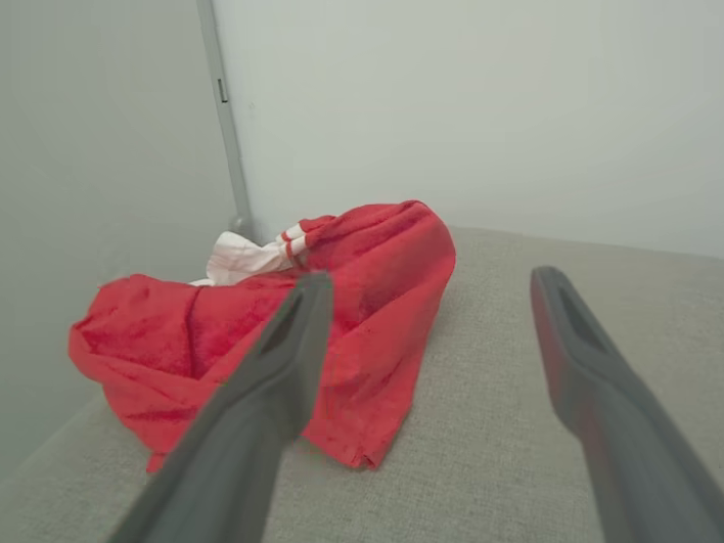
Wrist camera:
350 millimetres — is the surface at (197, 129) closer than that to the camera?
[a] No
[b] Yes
a

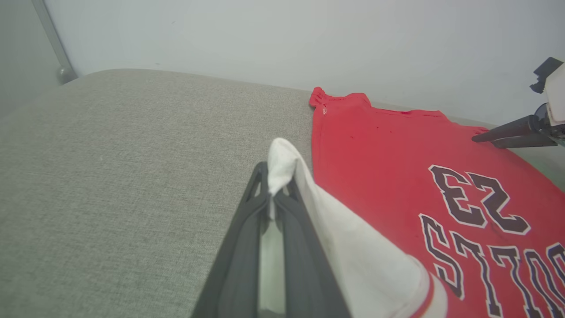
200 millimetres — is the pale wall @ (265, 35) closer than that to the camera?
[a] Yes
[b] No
b

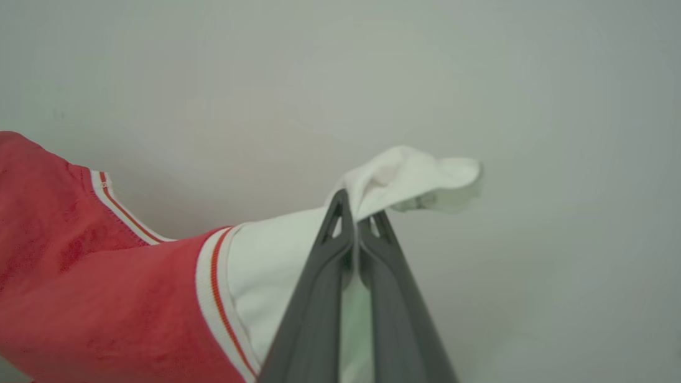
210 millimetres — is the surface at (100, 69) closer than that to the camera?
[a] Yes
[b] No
b

